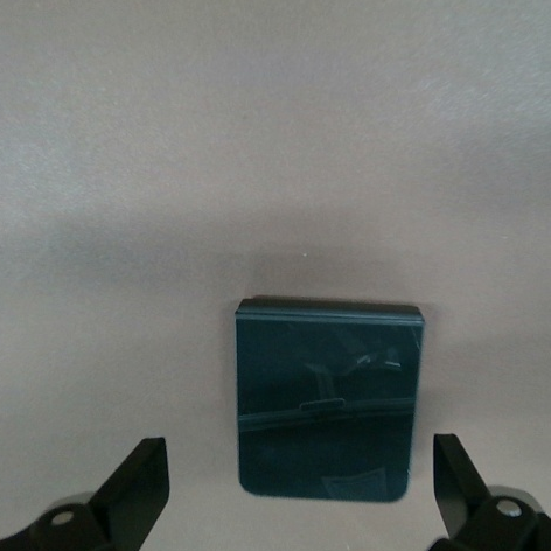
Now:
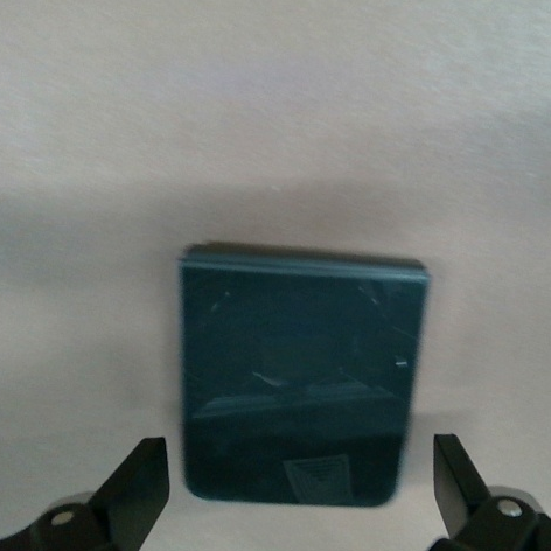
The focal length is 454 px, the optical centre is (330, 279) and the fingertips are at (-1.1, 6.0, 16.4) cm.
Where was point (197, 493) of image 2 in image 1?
[248, 489]
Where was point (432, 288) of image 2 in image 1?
[428, 328]
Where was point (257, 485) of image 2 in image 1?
[297, 484]
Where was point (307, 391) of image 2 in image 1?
[334, 409]
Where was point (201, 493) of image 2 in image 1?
[251, 489]
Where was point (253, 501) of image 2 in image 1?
[294, 497]
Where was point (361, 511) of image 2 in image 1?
[381, 505]
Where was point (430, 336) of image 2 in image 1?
[428, 351]
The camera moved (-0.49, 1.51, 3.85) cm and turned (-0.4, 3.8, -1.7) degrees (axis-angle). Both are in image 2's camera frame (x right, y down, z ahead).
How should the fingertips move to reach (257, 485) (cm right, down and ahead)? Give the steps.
Same point in image 1: (297, 484)
Lens distortion: small
With the camera's turn undone = (297, 484) rotated by (0.4, -3.8, 1.7) degrees = (261, 480)
Parallax in y = 480 − 485 = -5 px, too small to triangulate
Depth ≈ 14.5 cm
Right of the camera = (x − centre x) × depth / focal length = (257 − 330) × 14.5 / 454 = -2.3 cm
Down from the camera = (y − centre y) × depth / focal length = (485 − 279) × 14.5 / 454 = 6.6 cm
From the fingertips = (right, down, depth) − fingertips = (-2.3, 6.6, 14.5) − (-1.1, 6.0, 16.4) = (-1.2, 0.6, -1.9) cm
Between the fingers? yes
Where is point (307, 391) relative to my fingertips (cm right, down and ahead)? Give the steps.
Same point in image 1: (334, 409)
Lens distortion: small
With the camera's turn undone = (334, 409) rotated by (0.4, -3.8, 1.7) degrees = (300, 405)
Parallax in y = 405 − 391 = 14 px
Pixels from centre = 405 − 279 = 126 px
Depth = (focal length × move down − pixels from centre × move ahead) / parallax = (454 × 1.51 − 126 × 3.85) / 14 = (685.54 − 485.1) / 14 = 200.44 / 14 = 14.3 cm
Right of the camera = (x − centre x) × depth / focal length = (307 − 330) × 14.3 / 454 = -0.7 cm
Down from the camera = (y − centre y) × depth / focal length = (391 − 279) × 14.3 / 454 = 3.5 cm
From the fingertips = (right, down, depth) − fingertips = (-0.7, 3.5, 14.3) − (-1.1, 6.0, 16.4) = (0.4, -2.5, -2.1) cm
Between the fingers? no
